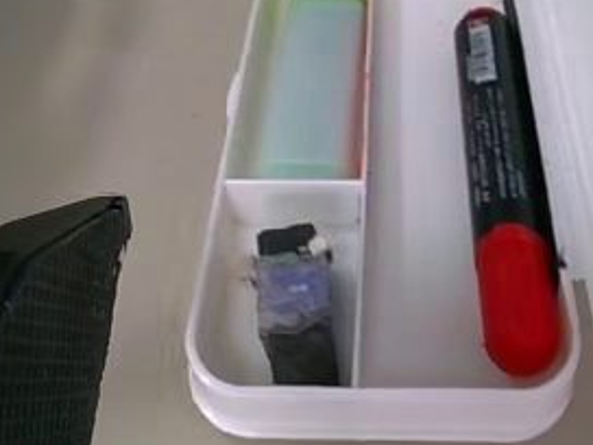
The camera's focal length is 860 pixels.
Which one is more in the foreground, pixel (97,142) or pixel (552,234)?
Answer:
Pixel (552,234).
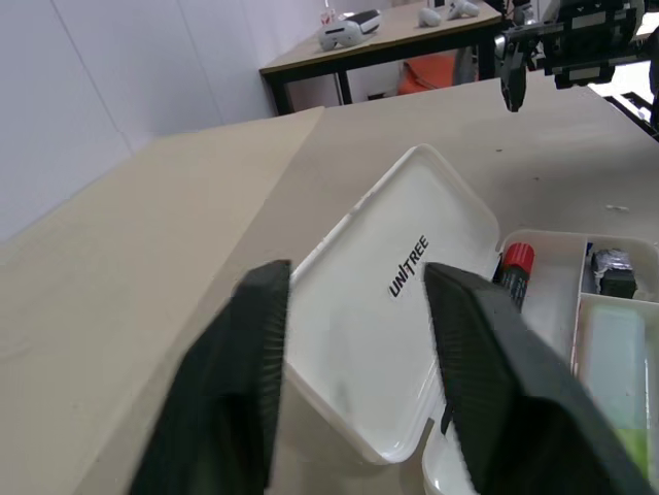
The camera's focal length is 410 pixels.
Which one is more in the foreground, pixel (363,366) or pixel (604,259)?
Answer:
Pixel (363,366).
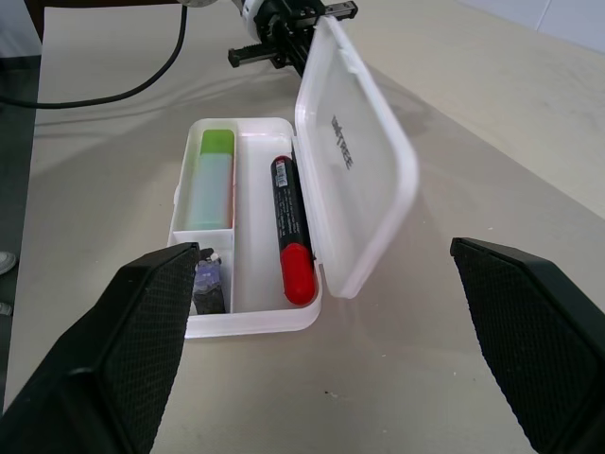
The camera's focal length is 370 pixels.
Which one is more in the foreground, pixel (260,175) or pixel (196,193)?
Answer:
Pixel (196,193).
